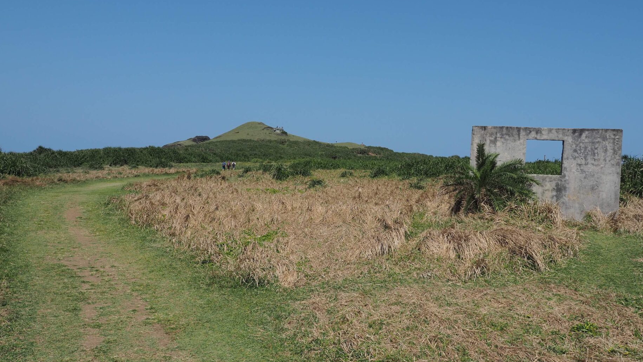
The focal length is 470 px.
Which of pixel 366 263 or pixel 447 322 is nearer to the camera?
pixel 447 322

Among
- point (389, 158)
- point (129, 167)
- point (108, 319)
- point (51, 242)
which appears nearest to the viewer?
point (108, 319)

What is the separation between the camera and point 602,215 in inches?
475

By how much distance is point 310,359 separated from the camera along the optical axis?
18.4 feet

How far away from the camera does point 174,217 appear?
40.8ft

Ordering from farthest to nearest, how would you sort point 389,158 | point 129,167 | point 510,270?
point 389,158, point 129,167, point 510,270

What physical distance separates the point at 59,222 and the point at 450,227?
10503 millimetres

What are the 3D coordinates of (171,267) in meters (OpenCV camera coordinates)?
(-2.96, 1.71, 9.32)

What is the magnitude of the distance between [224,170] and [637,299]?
86.7 ft

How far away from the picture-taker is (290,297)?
7.53 metres

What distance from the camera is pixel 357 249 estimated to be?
9247 millimetres

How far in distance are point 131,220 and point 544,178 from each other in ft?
37.6

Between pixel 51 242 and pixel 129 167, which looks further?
pixel 129 167

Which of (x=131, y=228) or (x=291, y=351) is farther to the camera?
(x=131, y=228)

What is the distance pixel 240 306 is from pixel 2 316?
329cm

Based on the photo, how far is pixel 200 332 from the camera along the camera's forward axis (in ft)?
20.9

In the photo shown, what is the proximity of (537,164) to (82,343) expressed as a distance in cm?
2468

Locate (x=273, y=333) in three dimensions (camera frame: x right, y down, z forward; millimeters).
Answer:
(-643, 2044, 6298)

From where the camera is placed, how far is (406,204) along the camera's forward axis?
14.2m

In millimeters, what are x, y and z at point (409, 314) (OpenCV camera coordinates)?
(1201, 1822, 6408)

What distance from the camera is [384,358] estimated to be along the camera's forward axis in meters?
5.41

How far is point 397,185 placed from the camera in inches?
818

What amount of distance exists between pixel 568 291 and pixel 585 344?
1.97 meters
